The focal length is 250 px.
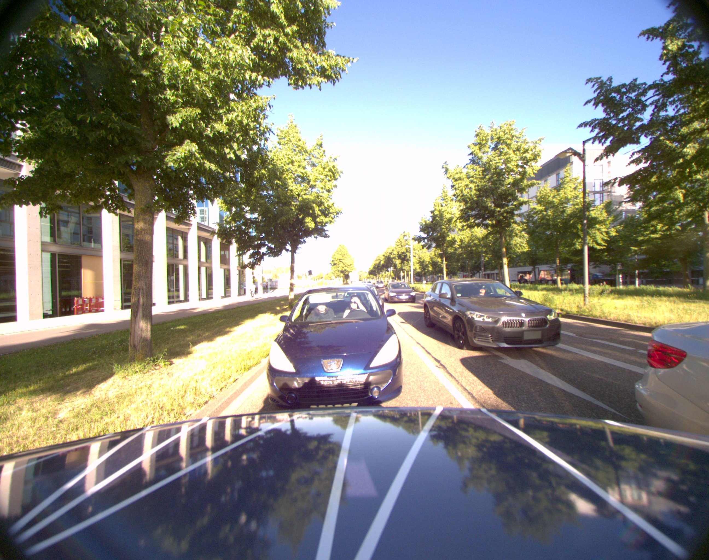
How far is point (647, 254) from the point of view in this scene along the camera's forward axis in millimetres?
24966

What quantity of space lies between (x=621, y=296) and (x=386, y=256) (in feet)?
131

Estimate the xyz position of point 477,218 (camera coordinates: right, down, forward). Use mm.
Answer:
(7381, -3918, 15168)

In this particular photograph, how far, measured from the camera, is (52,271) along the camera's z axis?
14.7 meters

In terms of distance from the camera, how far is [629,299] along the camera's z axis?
47.6ft

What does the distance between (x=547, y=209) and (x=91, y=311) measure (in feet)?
122

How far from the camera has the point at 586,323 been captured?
797 centimetres

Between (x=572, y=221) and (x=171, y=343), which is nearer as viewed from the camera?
(x=171, y=343)

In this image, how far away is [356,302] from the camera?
4377 millimetres

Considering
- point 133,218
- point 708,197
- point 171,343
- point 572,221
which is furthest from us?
point 572,221

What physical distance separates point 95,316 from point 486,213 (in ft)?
70.8

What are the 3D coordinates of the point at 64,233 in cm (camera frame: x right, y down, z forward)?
(-1682, -287, 1437)

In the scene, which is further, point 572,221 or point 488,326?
point 572,221

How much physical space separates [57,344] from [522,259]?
53.0m

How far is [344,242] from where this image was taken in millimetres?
64842

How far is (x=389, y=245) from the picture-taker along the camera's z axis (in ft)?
212

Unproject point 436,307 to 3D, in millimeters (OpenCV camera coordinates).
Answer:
(2203, 665, 6767)

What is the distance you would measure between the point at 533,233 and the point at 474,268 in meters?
41.1

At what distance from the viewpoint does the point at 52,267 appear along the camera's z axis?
1476cm

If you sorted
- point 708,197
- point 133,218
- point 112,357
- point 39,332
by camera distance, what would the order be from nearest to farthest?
point 133,218
point 112,357
point 39,332
point 708,197

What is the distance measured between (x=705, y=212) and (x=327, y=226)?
2156 centimetres

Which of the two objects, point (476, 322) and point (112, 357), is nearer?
point (476, 322)

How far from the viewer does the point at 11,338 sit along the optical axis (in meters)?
8.12
